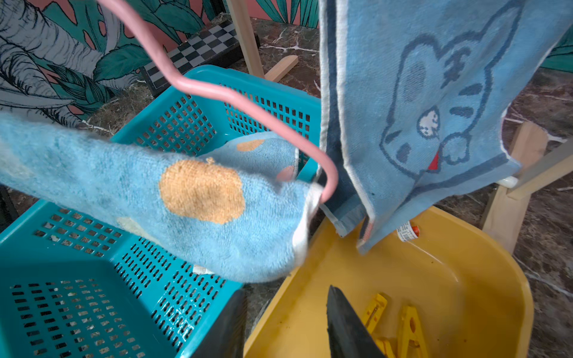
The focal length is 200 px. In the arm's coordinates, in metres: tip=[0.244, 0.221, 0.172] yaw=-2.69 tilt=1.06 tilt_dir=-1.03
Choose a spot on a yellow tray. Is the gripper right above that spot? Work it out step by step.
Yellow tray: pixel (465, 278)
Where the gripper would land: (306, 314)
Error right in the image ≈ 0.164 m
Error up in the image ≈ 0.029 m
Image right, in the arm's axes = (cos(yaw), sin(yaw)) = (cos(-2.69), sin(-2.69)) = (-0.900, -0.436)
Image up, in the arm's axes = (-sin(yaw), cos(yaw)) = (0.436, -0.900)
Move = error right * image right + error up * image up = 0.164 * (-0.900, -0.436) + 0.029 * (0.436, -0.900) = (-0.135, -0.098) m
Goal = tip + move = (0.244, 0.221) + (-0.135, -0.098) = (0.109, 0.123) m
Distance to move = sqrt((-0.135)^2 + (-0.098)^2) = 0.167 m
Lined up (within 0.02 m)? 0.167 >= 0.02, so no
